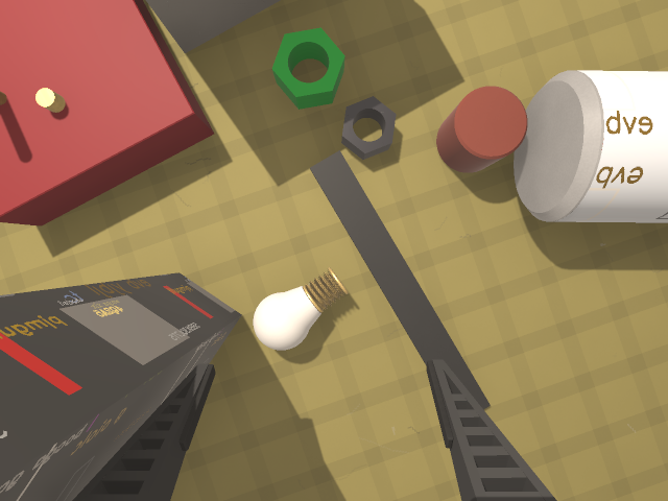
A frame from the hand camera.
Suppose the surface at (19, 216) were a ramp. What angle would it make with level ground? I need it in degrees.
90

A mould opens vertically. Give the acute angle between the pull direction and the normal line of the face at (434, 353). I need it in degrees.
0

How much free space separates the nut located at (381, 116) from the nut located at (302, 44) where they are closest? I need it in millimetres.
10

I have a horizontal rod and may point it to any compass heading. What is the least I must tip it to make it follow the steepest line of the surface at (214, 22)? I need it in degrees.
90

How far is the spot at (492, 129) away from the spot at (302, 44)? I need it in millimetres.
102

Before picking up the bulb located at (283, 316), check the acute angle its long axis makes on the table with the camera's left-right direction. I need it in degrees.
36

